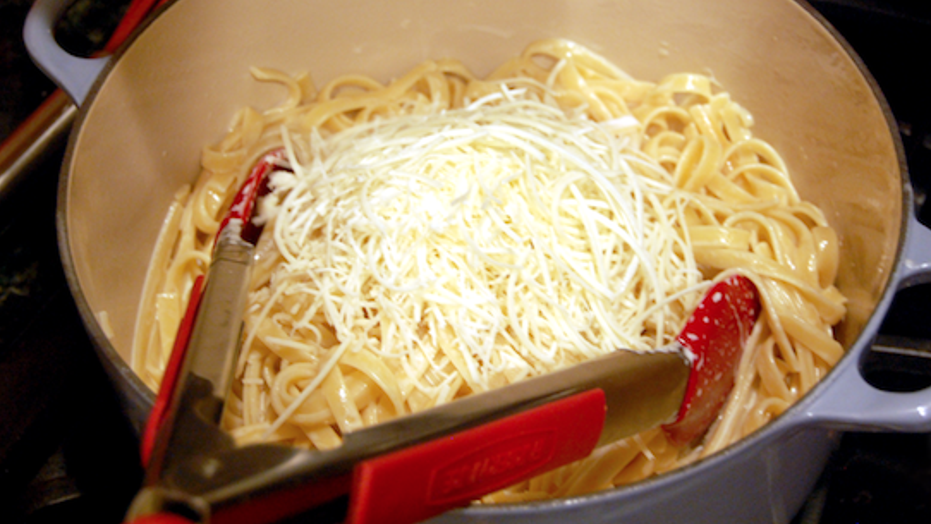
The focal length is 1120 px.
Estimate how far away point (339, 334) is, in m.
0.385
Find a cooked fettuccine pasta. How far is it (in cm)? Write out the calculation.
Position in the image: (500, 246)
Edges: (155, 262), (835, 236)
Size in pixels = √((835 − 155)² + (262 − 236)²) = 680 px
Real size ≈ 25.0 cm
Depth = focal length × real size / size in pixels = 1120 × 25.0 / 680 = 41.2 cm
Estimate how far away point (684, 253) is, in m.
0.421
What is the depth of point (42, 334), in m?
0.397
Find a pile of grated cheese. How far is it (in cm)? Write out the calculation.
Position in the image: (483, 241)
Edges: (273, 227), (689, 251)
Size in pixels = √((689 − 273)² + (251 − 227)²) = 417 px
Real size ≈ 15.0 cm
Depth = focal length × real size / size in pixels = 1120 × 15.0 / 417 = 40.3 cm
